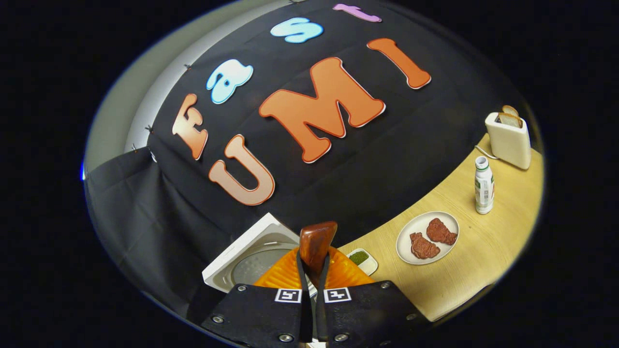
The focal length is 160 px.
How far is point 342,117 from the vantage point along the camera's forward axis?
19.07 inches

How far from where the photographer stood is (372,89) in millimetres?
432

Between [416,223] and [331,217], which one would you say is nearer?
[416,223]

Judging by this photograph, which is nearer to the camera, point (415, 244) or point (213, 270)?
point (213, 270)

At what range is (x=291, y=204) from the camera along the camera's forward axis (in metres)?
0.64

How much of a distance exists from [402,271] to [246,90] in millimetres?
891

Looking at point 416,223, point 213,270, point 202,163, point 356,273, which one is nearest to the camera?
point 356,273

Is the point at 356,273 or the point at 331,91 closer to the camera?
the point at 356,273

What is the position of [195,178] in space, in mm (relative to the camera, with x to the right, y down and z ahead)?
(-631, 4, 680)

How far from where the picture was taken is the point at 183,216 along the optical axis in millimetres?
627

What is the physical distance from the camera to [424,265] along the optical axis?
0.895 ft

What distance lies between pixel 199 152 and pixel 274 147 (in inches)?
16.37

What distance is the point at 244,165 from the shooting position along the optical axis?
0.60 m

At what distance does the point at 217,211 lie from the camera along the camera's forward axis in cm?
73.9

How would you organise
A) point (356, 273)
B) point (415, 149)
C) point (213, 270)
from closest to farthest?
point (356, 273), point (213, 270), point (415, 149)

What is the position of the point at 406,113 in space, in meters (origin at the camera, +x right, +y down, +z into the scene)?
(0.354, -0.268, 0.445)

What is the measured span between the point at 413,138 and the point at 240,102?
69.1cm

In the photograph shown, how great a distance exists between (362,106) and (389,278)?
0.64 metres

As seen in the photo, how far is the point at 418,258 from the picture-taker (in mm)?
303

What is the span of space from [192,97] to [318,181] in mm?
790

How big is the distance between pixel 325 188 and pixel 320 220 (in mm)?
181

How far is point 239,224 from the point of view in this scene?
0.75m

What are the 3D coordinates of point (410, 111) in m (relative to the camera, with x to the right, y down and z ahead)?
(0.374, -0.277, 0.439)
